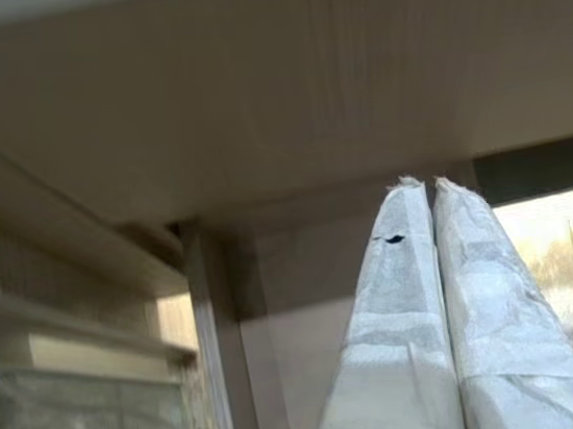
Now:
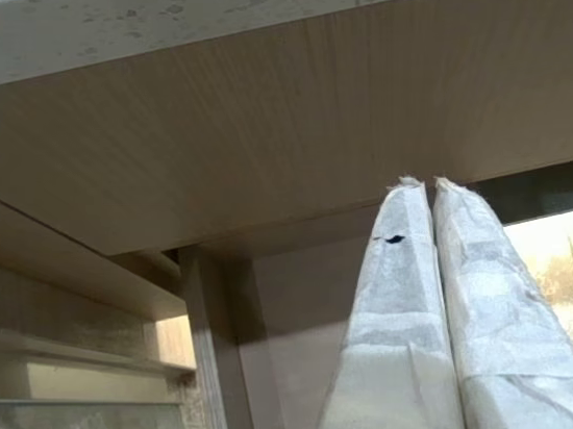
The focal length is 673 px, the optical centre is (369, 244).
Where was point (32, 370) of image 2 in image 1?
[37, 342]
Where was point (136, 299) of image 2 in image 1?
[138, 275]
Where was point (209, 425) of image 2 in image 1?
[211, 402]
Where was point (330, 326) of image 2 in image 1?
[332, 303]
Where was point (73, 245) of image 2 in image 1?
[76, 210]
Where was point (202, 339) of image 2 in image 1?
[204, 314]
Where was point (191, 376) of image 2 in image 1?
[192, 357]
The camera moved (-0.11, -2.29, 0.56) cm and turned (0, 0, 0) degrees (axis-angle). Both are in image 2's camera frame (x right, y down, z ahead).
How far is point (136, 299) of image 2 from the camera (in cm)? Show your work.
Same point in image 1: (138, 275)
Lens distortion: small
Corrected for the turn = (138, 275) rotated by (0, 0, 0) degrees = (138, 275)
Parallax in y = 275 − 299 = -24 px
Pixels from centre = 275 − 244 = 31 px
Depth = (focal length × move down − pixels from centre × move ahead) / parallax = (673 × (-2.29) − 31 × 0.56) / (-24) = (-1541.17 − 17.36) / (-24) = -1558.53 / (-24) = 64.9 cm
